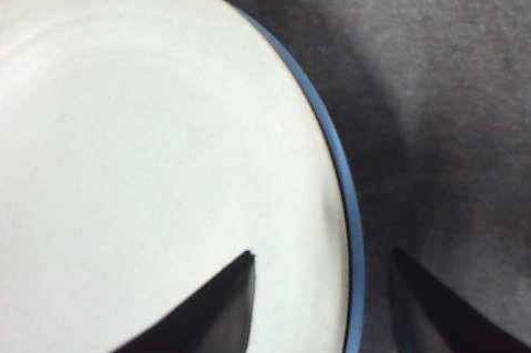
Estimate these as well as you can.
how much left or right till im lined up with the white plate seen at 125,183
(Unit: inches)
Looks like 2.9 in left.
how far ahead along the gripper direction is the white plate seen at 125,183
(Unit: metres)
Close to 0.062 m.
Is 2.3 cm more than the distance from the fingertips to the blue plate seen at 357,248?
Yes
